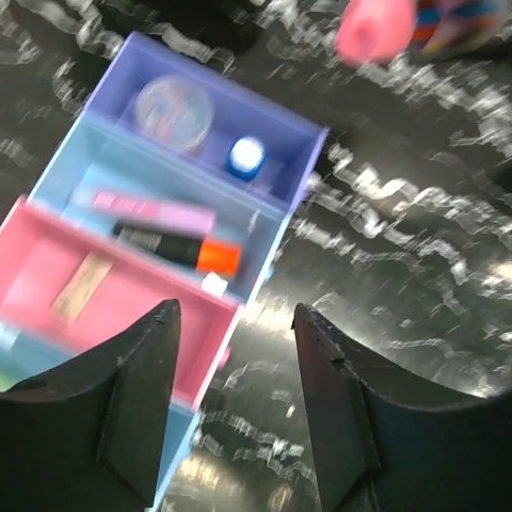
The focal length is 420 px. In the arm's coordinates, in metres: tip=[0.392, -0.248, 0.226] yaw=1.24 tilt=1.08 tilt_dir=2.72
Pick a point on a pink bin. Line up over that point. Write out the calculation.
Pink bin: at (35, 253)
Where the gripper would land: (196, 332)
Gap right in the image ~ -0.131 m
Gap up in the image ~ 0.060 m
Image right, in the arm's axes = (cos(yaw), sin(yaw)) = (cos(1.24), sin(1.24)) = (0.325, 0.946)
Image up, in the arm's axes = (-sin(yaw), cos(yaw)) = (-0.946, 0.325)
Move = gap right * image right + gap up * image up = -0.131 * (0.325, 0.946) + 0.060 * (-0.946, 0.325) = (-0.099, -0.104) m
Target = tip + move = (0.392, -0.248) + (-0.099, -0.104) = (0.293, -0.352) m
Length of the move = sqrt((-0.099)**2 + (-0.104)**2) = 0.144 m
Already lined up (within 0.02 m)? 0.144 >= 0.02, so no
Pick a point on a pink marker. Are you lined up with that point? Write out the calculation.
Pink marker: at (171, 218)
Where the gripper would land: (196, 332)
Gap right in the image ~ -0.025 m
Gap up in the image ~ 0.092 m
Image right, in the arm's axes = (cos(yaw), sin(yaw)) = (cos(1.24), sin(1.24)) = (0.325, 0.946)
Image up, in the arm's axes = (-sin(yaw), cos(yaw)) = (-0.946, 0.325)
Move = gap right * image right + gap up * image up = -0.025 * (0.325, 0.946) + 0.092 * (-0.946, 0.325) = (-0.095, 0.006) m
Target = tip + move = (0.392, -0.248) + (-0.095, 0.006) = (0.297, -0.242) m
Length of the move = sqrt((-0.095)**2 + 0.006**2) = 0.095 m
Lined up (within 0.02 m)? 0.095 >= 0.02, so no
